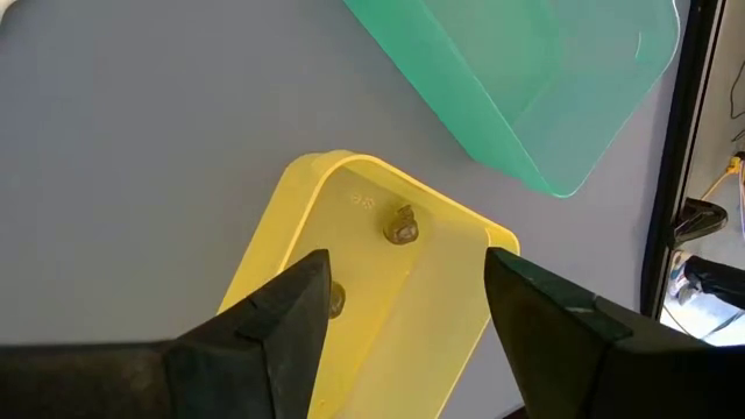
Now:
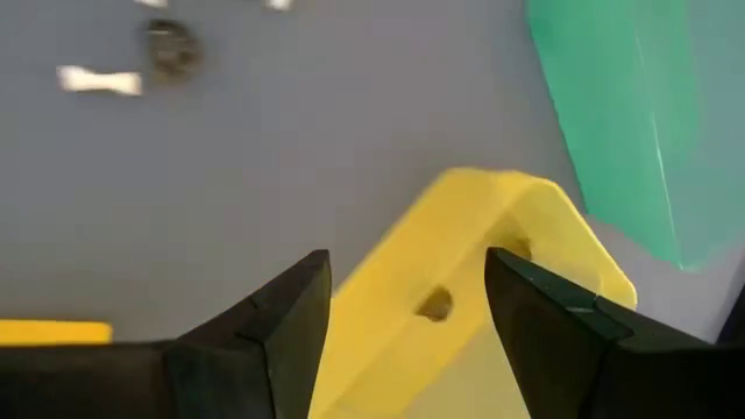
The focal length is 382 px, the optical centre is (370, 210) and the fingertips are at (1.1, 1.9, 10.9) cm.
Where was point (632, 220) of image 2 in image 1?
[501, 160]
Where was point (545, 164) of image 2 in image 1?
[399, 123]
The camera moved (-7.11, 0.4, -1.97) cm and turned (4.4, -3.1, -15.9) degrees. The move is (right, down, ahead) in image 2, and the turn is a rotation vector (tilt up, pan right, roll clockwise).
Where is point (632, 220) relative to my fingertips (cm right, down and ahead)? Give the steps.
Match in image 1: (501, 160)
Lens distortion: small
Corrected for the turn = (501, 160) rotated by (-4.4, 3.1, 15.9) degrees = (529, 230)
Parallax in x = 529 − 632 = -103 px
Pixels from centre = 529 − 370 = 159 px
Depth = (focal length × move right − pixels from centre × move ahead) ÷ parallax = (382 × (-7.11) − 159 × (-1.97)) ÷ (-103) = (-2716.02 − (-313.23)) ÷ (-103) = -2402.79 ÷ (-103) = 23.3 cm
Right of the camera ≈ 16.2 cm
Down from the camera ≈ 0.7 cm
From the fingertips = (right, down, depth) − fingertips = (16.2, 0.7, 23.3) − (1.1, 1.9, 10.9) = (15.1, -1.2, 12.4) cm
Is that point where the fingertips would close? no
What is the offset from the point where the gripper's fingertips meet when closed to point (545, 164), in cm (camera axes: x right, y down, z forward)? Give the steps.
Match in image 1: (399, 123)
Lens distortion: small
Corrected for the turn = (399, 123) rotated by (-4.4, 3.1, 15.9) degrees = (438, 166)
Parallax in x = 438 − 545 = -107 px
Pixels from centre = 438 − 370 = 68 px
Depth = (focal length × move right − pixels from centre × move ahead) ÷ parallax = (382 × (-7.11) − 68 × (-1.97)) ÷ (-107) = (-2716.02 − (-133.96)) ÷ (-107) = -2582.06 ÷ (-107) = 24.1 cm
Right of the camera = (x − centre x) × depth ÷ focal length = (545 − 370) × 24.1 ÷ 382 = 11.0 cm
Down from the camera = (y − centre y) × depth ÷ focal length = (164 − 210) × 24.1 ÷ 382 = -2.9 cm
From the fingertips = (right, down, depth) − fingertips = (11.0, -2.9, 24.1) − (1.1, 1.9, 10.9) = (9.9, -4.8, 13.2) cm
Is that point where the fingertips would close? no
